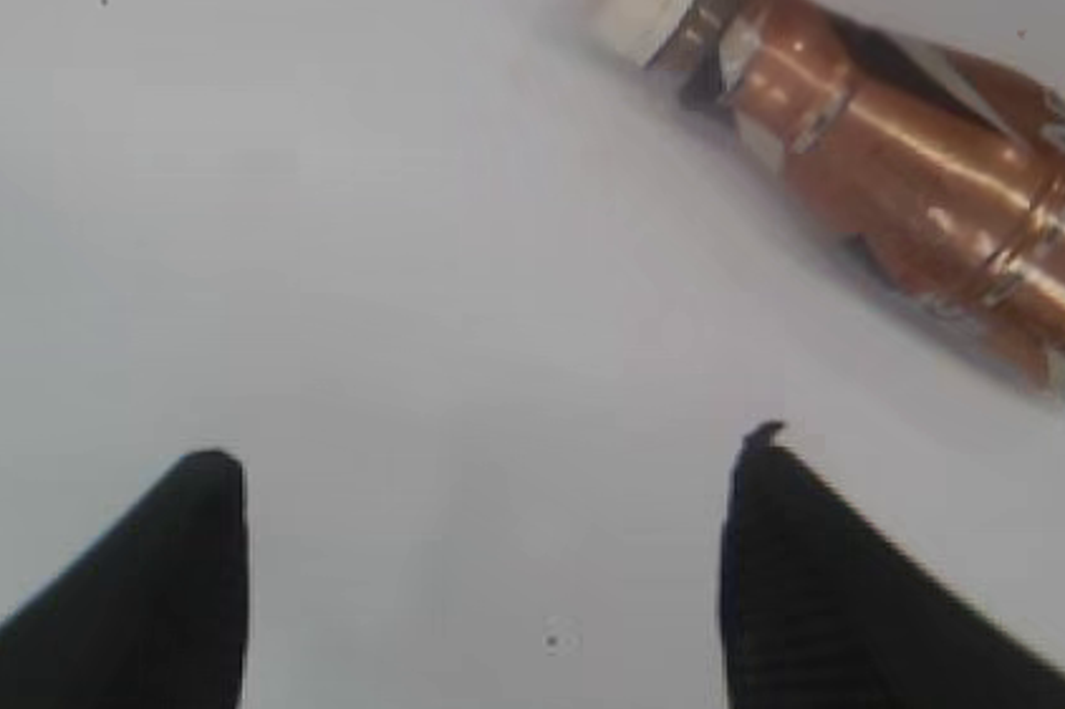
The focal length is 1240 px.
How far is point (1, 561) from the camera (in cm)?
29.1
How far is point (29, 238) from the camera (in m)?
0.29
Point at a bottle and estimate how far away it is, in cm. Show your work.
Location: (985, 200)
Edge pixels: (864, 266), (1000, 66)
Size in pixels = √((1000 - 864)² + (266 - 66)²) = 242 px
Physical size ≈ 5.3 cm
Depth = focal length · physical size / size in pixels = 1240 · 5.3 / 242 = 27.2 cm
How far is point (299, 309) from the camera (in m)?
0.30
